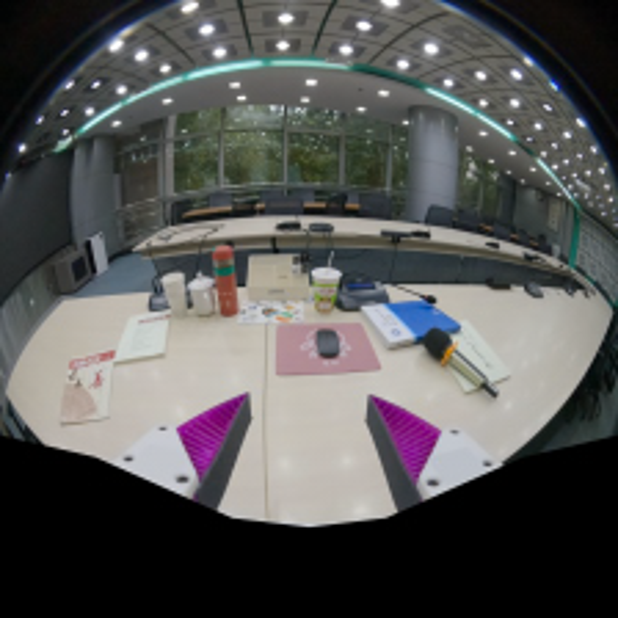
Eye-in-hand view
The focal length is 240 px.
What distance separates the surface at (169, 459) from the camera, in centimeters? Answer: approximately 7.1 centimeters
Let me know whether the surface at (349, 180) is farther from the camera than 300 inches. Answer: no
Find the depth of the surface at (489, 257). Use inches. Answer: approximately 84.1 inches
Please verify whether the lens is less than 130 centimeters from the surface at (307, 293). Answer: yes
